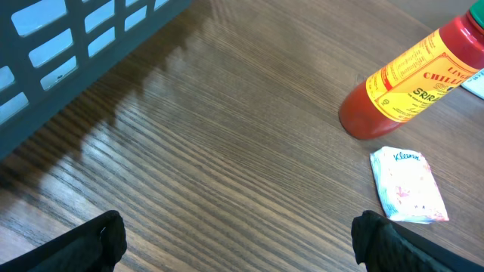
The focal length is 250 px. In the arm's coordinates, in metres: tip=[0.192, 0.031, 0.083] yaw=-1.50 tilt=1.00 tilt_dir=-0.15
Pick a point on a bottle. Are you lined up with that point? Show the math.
Bottle: pixel (442, 60)
Where the gripper would land if it went straight down: (197, 245)
Offset right in the image ≈ 0.161 m
Offset up in the image ≈ 0.130 m
Image right, in the arm's axes = (cos(yaw), sin(yaw)) = (cos(-1.50), sin(-1.50)) = (0.071, -0.997)
Image up, in the arm's axes = (-sin(yaw), cos(yaw)) = (0.997, 0.071)
Move = offset right · image right + offset up · image up = 0.161 · (0.071, -0.997) + 0.130 · (0.997, 0.071) = (0.141, -0.151) m
New position = tip + move = (0.192, 0.031) + (0.141, -0.151) = (0.333, -0.120) m
Length of the move = √(0.141² + (-0.151)²) = 0.207 m
Lined up (within 0.02 m)? 0.207 ≥ 0.02, so no
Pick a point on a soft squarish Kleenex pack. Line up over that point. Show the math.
Soft squarish Kleenex pack: pixel (411, 199)
Where the gripper would land if it went straight down: (197, 245)
Offset right in the image ≈ 0.197 m
Offset up in the image ≈ 0.045 m
Image right, in the arm's axes = (cos(yaw), sin(yaw)) = (cos(-1.50), sin(-1.50)) = (0.071, -0.997)
Image up, in the arm's axes = (-sin(yaw), cos(yaw)) = (0.997, 0.071)
Move = offset right · image right + offset up · image up = 0.197 · (0.071, -0.997) + 0.045 · (0.997, 0.071) = (0.059, -0.193) m
New position = tip + move = (0.192, 0.031) + (0.059, -0.193) = (0.251, -0.162) m
Length of the move = √(0.059² + (-0.193)²) = 0.202 m
Lined up already (within 0.02 m)? 0.202 ≥ 0.02, so no
